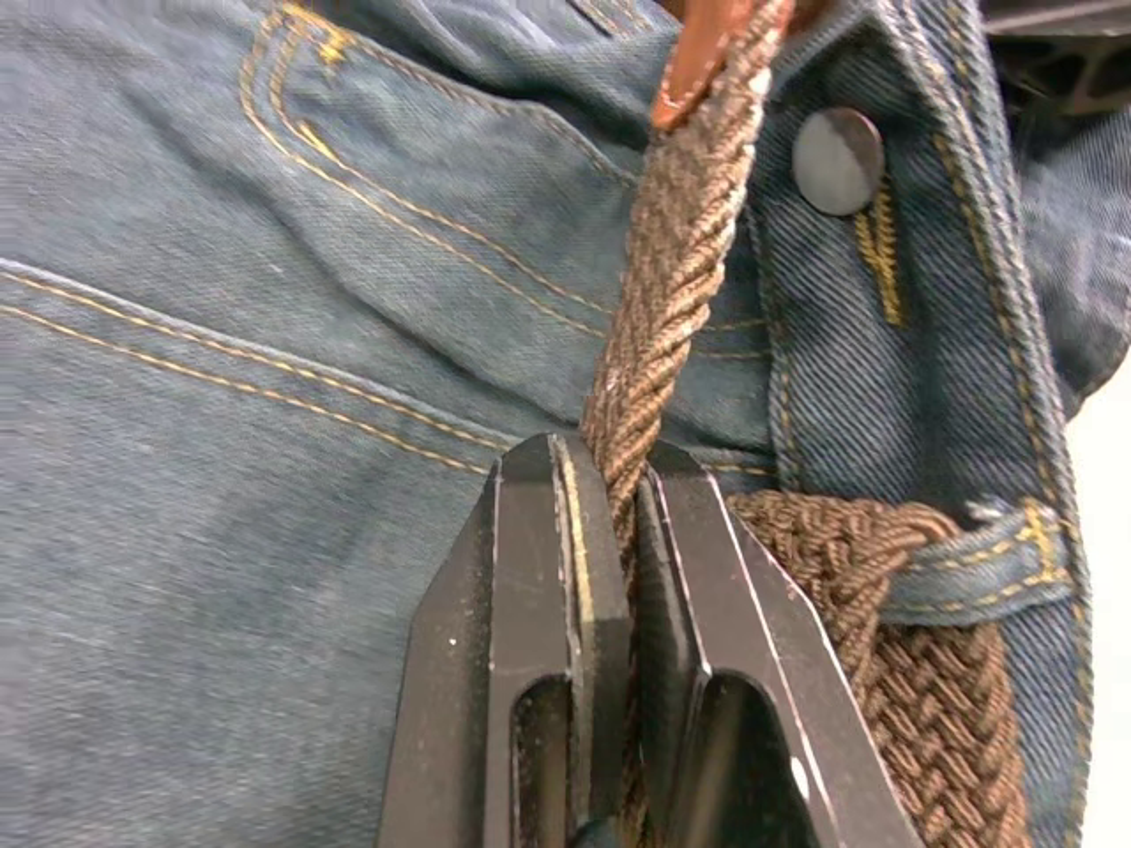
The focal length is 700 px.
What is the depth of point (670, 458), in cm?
7.9
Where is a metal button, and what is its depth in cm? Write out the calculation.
Location: (838, 149)
Edges: (837, 108), (837, 214)
Size in pixels = 214 - 108 = 106 px
True size ≈ 1.6 cm
Depth = focal length · true size / size in pixels = 700 · 1.6 / 106 = 10.6 cm
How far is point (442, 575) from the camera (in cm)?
6.6
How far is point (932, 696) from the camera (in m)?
0.084
